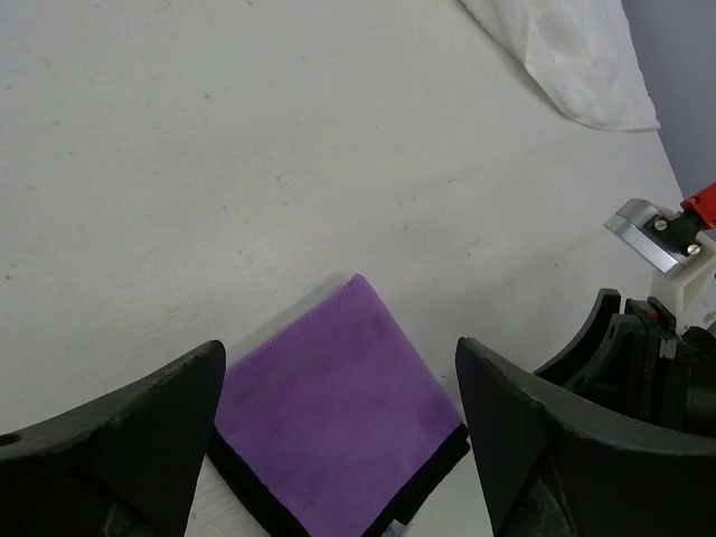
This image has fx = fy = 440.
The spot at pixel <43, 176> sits 23.6 cm from the camera.
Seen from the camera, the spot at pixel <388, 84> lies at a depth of 37.0 cm.
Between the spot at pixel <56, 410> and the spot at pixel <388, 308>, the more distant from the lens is the spot at pixel <388, 308>.
